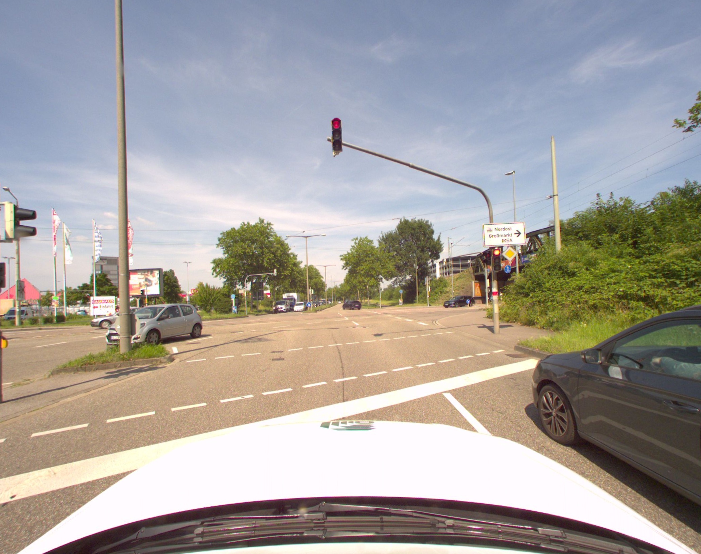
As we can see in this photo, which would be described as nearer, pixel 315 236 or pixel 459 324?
pixel 459 324

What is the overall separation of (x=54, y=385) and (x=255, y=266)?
4250 centimetres

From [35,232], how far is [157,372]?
3.34 metres

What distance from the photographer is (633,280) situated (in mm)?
12337

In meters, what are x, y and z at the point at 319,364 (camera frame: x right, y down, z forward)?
(-0.72, 1.99, 7.46)

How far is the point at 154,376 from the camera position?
6518 mm

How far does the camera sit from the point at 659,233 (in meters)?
15.6

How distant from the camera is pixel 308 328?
16.9 m

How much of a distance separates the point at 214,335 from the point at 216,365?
7497mm

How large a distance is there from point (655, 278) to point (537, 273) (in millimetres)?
6144

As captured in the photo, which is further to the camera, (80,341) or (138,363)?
(80,341)

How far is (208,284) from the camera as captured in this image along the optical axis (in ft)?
171

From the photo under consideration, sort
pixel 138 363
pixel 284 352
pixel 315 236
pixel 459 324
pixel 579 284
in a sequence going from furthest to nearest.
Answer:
pixel 315 236 → pixel 459 324 → pixel 579 284 → pixel 284 352 → pixel 138 363

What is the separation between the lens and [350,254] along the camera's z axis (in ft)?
198

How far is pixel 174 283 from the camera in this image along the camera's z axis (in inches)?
2088

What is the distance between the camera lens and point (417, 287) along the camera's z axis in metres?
59.8

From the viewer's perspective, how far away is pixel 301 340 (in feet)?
38.7

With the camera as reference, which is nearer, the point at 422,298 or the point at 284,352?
the point at 284,352

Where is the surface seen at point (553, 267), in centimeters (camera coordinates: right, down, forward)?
(988, -40, 1643)

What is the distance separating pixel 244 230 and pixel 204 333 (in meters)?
33.3

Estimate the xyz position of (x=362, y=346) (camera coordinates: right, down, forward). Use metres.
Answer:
(0.33, 2.15, 10.19)

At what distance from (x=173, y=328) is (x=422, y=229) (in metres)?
57.8

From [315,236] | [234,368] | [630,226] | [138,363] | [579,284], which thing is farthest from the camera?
[315,236]
